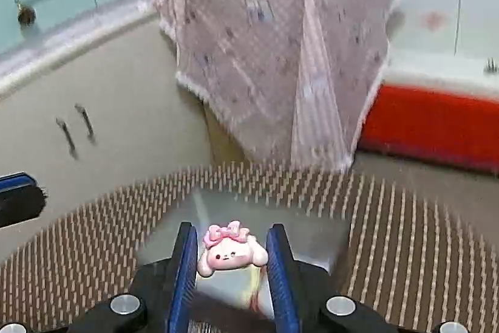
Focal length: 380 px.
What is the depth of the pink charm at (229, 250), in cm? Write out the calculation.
Actual size ≈ 1.5 cm
Opposite edges: (225, 226), (233, 269)
Size in pixels = √((233 - 225)² + (269 - 226)²) = 44 px
Depth = focal length · actual size / size in pixels = 380 · 1.5 / 44 = 13.0 cm
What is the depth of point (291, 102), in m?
1.056
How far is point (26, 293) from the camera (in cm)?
33.2
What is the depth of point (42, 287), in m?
0.337
